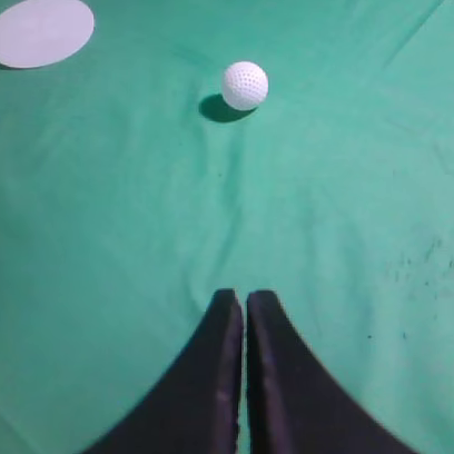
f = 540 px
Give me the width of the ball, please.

about 0.037 m

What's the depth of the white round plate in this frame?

about 0.618 m

